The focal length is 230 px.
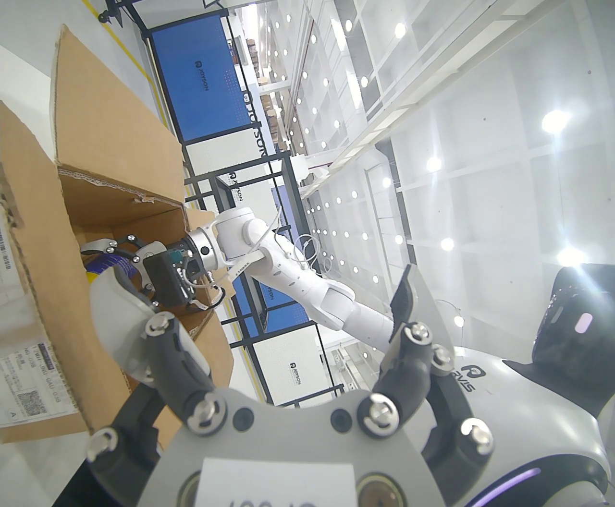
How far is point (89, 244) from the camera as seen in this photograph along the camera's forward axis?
0.295 m

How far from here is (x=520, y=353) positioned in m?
3.514

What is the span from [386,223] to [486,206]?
2.180 metres

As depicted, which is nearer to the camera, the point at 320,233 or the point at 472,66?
the point at 472,66

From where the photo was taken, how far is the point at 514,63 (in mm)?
2520

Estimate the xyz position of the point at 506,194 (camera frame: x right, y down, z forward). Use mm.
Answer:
(3068, -918, 3153)

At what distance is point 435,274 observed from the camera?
4.605 m

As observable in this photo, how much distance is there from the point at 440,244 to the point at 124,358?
5.131 m

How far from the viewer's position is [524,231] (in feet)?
10.030

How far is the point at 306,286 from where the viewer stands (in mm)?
479

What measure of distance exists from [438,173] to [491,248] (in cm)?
155.6

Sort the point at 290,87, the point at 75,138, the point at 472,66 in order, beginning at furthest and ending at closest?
1. the point at 290,87
2. the point at 472,66
3. the point at 75,138

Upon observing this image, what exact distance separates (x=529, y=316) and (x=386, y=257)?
289.4 centimetres

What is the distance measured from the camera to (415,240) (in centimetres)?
486.5

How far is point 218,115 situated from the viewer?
2893 mm

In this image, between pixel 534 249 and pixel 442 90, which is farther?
pixel 442 90

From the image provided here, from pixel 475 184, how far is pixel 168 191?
14.800 feet

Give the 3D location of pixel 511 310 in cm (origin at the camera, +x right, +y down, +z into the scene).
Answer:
(350.2, 85.6, 350.5)

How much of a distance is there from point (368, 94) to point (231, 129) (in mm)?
3147

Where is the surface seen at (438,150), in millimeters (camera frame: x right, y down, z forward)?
(2518, -1868, 3891)

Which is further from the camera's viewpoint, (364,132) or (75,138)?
(364,132)

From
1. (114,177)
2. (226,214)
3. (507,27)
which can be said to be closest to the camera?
(114,177)

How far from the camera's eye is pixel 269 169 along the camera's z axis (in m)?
3.118
